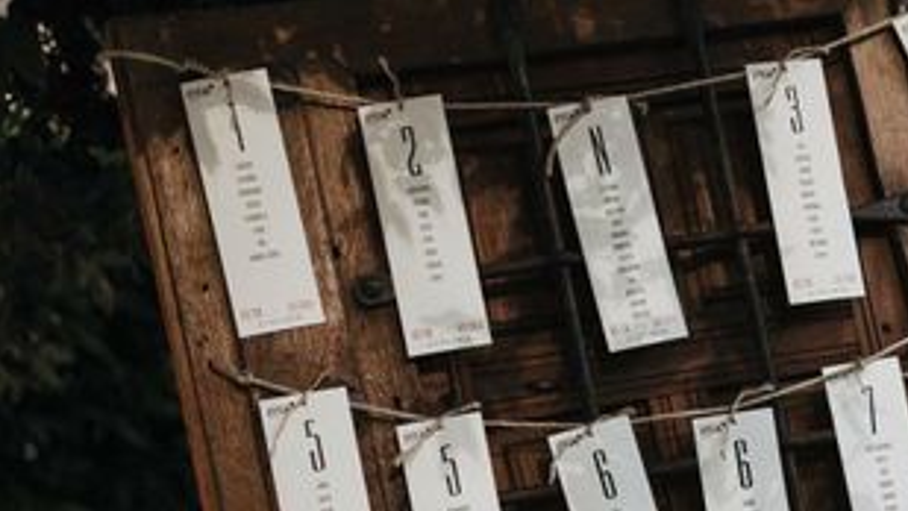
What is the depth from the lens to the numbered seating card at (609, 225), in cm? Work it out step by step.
Edges: (585, 101), (649, 347)
True size parallel to the image plane ~ 25.6 cm
Size in the image = sqrt((649 - 585)**2 + (347 - 101)**2) = 254 px
Focal length ~ 2530 px
Distance = focal length * true size / size in the image = 2530 * 25.6 / 254 = 255.0 cm
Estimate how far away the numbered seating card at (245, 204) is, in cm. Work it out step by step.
Edges: (223, 73), (283, 332)
True size parallel to the image plane ~ 25.6 cm
Size in the image = sqrt((283 - 223)**2 + (332 - 73)**2) = 266 px
Distance = focal length * true size / size in the image = 2530 * 25.6 / 266 = 243.5 cm
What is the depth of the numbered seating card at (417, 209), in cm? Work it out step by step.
Edges: (400, 98), (452, 353)
True size parallel to the image plane ~ 25.6 cm
Size in the image = sqrt((452 - 400)**2 + (353 - 98)**2) = 260 px
Distance = focal length * true size / size in the image = 2530 * 25.6 / 260 = 249.1 cm
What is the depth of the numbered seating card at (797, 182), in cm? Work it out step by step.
Edges: (782, 61), (828, 303)
True size parallel to the image plane ~ 25.3 cm
Size in the image = sqrt((828 - 782)**2 + (303 - 61)**2) = 246 px
Distance = focal length * true size / size in the image = 2530 * 25.3 / 246 = 260.2 cm
